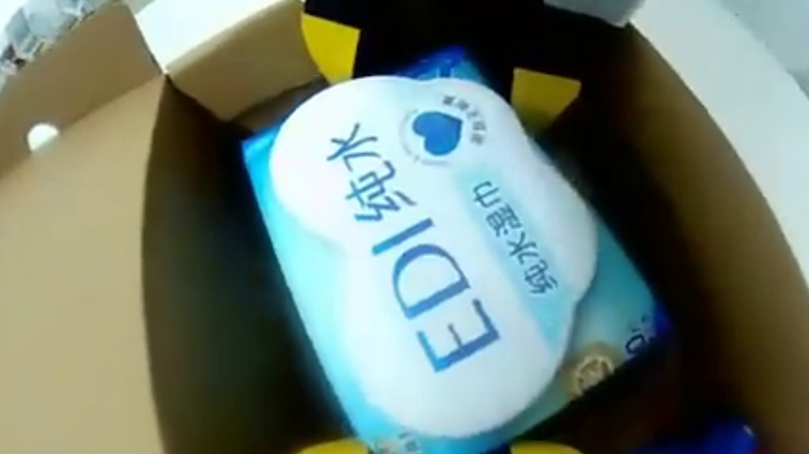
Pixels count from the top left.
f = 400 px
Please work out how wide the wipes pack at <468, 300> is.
3.3 inches
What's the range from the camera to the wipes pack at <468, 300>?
3.9 inches
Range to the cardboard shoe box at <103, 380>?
3.0 inches
